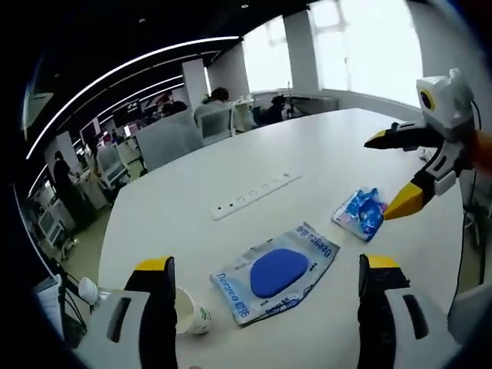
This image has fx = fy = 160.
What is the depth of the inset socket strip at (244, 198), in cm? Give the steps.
True size ≈ 27.7 cm
Endpoints: (210, 215), (294, 175)
Size in pixels = √((294 − 210)² + (215 − 175)²) = 93 px
Depth = focal length × true size / size in pixels = 160 × 27.7 / 93 = 47.7 cm
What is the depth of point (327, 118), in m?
1.10
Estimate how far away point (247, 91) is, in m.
3.85
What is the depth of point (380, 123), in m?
0.95
